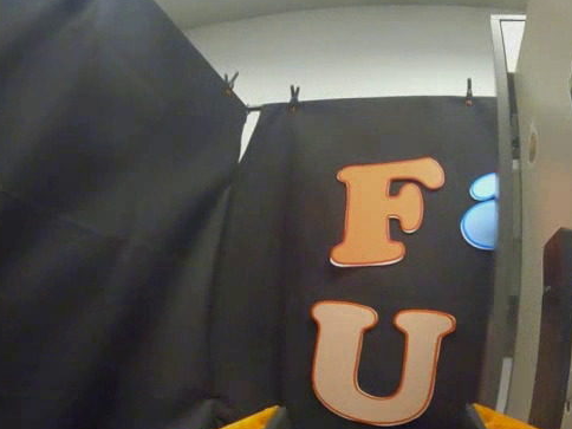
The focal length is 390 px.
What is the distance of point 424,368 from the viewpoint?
2.688 ft

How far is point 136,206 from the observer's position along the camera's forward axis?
0.859 meters

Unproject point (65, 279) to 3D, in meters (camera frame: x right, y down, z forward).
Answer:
(-0.449, 0.136, 0.654)

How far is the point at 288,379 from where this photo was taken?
94.9 cm

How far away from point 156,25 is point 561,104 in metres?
0.999

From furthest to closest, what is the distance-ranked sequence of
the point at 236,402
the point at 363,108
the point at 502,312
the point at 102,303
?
the point at 363,108 → the point at 236,402 → the point at 102,303 → the point at 502,312

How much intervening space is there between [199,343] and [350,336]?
1.364ft

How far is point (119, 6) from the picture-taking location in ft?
2.425

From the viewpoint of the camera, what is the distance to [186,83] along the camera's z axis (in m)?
1.049

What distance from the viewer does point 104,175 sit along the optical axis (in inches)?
30.22

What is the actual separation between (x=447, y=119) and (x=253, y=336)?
92.8 cm

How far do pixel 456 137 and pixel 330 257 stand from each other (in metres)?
0.547

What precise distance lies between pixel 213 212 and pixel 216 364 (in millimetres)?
515

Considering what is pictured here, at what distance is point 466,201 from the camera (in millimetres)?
938

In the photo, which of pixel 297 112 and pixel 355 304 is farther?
pixel 297 112

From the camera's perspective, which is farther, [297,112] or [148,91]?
[297,112]

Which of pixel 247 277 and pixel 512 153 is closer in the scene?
pixel 512 153

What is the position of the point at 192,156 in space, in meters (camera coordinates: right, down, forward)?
(-0.284, -0.192, 1.090)

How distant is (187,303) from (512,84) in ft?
3.054

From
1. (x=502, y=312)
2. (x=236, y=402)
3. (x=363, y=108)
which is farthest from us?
(x=363, y=108)

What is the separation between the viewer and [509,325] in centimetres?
32.1

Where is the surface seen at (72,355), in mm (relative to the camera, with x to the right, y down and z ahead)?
(-452, 303, 630)

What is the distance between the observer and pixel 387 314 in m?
0.914
